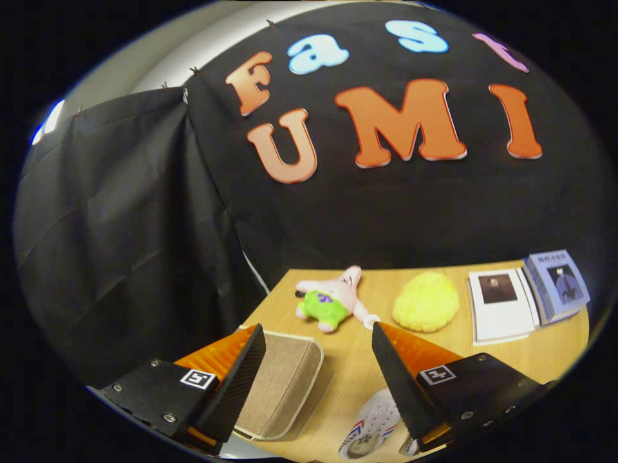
More than 0.7 meters between the camera and pixel (351, 316)?
a: No
b: Yes

a

More than 1.4 meters between the camera and pixel (218, 125)?
a: No
b: Yes

a

More than 0.45 meters between the camera and pixel (326, 226)?
a: Yes
b: No

a

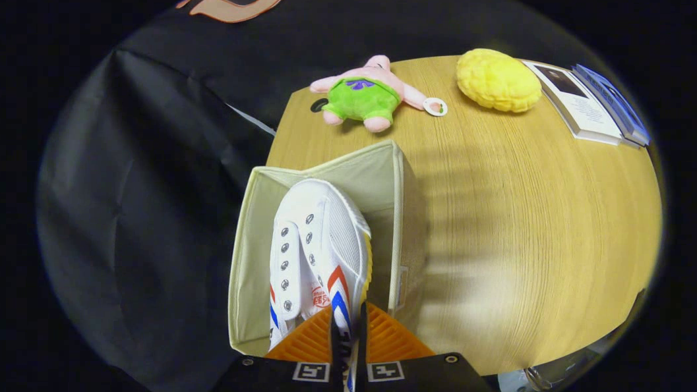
More than 0.46 meters between the camera and the plush toy at (365, 95)?
a: Yes
b: No

b

More than 0.39 meters between the camera and pixel (522, 253)?
a: Yes
b: No

b

More than 0.67 meters between the camera and pixel (448, 248)?
a: Yes
b: No

b

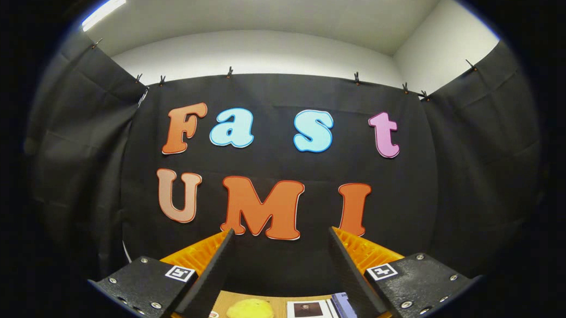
More than 1.2 meters between the camera and pixel (292, 164)?
a: No
b: Yes

a

More than 0.3 meters between the camera and pixel (246, 273)?
a: Yes
b: No

a

More than 2 meters between the camera and pixel (401, 96)?
a: No
b: Yes

a

